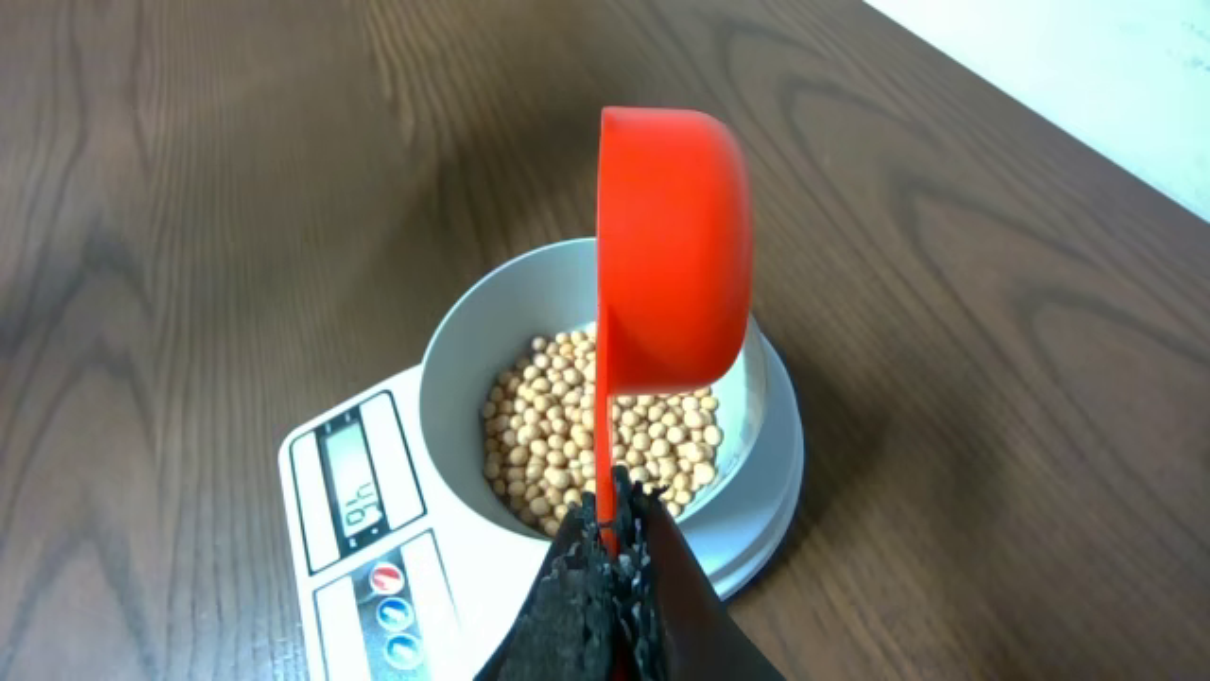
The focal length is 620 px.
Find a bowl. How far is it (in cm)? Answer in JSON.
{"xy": [532, 301], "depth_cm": 25.1}
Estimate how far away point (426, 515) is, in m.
0.254
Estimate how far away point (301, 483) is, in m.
0.277
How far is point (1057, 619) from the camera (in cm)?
22.5
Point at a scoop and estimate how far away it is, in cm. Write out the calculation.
Location: (674, 224)
Opposite edges: (598, 317), (745, 319)
Span in pixels = √((745 − 598)² + (319 − 317)²) = 147 px
Actual span ≈ 2.6 cm
Distance from the camera = focal length × actual span ÷ span in pixels = 620 × 2.6 ÷ 147 = 11.0 cm
